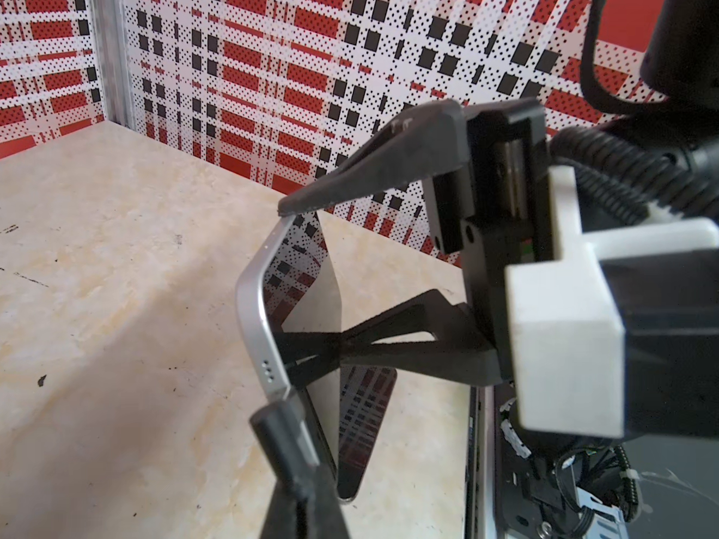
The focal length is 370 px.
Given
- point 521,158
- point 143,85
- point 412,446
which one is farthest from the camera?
point 143,85

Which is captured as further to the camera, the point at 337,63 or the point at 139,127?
the point at 139,127

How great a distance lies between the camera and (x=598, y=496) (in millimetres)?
382

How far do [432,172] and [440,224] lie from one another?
5.8 centimetres

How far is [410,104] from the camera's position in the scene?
22.37 inches

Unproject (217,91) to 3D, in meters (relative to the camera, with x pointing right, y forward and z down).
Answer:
(-0.254, 0.624, -0.295)

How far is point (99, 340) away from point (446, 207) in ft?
1.112

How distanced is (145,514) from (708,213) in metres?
0.331

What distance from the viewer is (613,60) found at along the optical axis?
495mm

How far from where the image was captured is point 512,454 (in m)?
0.376

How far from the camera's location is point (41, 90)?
0.529m

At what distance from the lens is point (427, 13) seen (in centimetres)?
50.7

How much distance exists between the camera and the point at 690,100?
0.543ft

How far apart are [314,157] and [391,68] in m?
0.178

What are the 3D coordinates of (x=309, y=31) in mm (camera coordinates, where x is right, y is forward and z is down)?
(-79, 546, -328)

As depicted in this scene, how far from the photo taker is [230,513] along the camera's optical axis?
0.865ft

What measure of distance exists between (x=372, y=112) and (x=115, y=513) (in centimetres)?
55.9

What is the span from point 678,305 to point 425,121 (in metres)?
0.090

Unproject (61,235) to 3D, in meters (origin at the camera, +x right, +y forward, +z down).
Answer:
(-0.369, 0.403, -0.040)

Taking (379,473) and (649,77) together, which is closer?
(649,77)

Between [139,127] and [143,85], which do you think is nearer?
[143,85]

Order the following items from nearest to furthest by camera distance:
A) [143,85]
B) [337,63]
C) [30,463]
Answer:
[30,463]
[337,63]
[143,85]

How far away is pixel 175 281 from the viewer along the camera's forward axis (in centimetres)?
40.7
